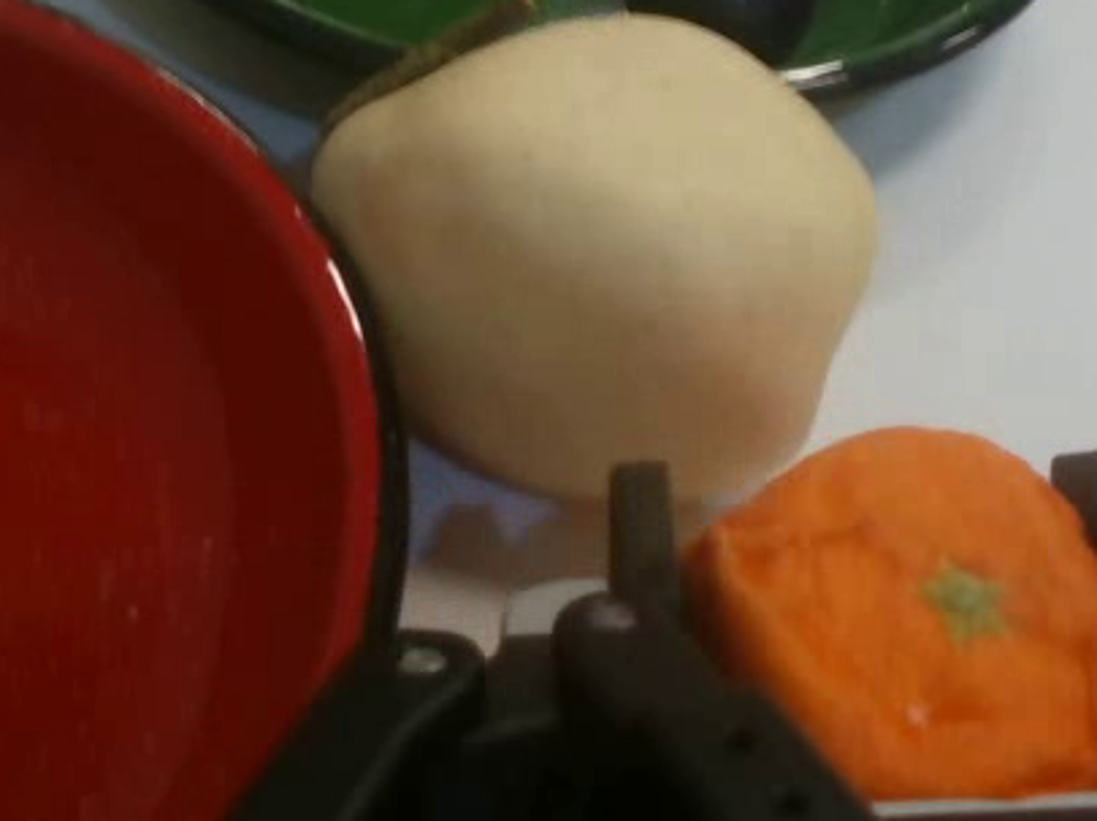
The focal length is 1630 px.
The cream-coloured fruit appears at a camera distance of 21.8 cm.
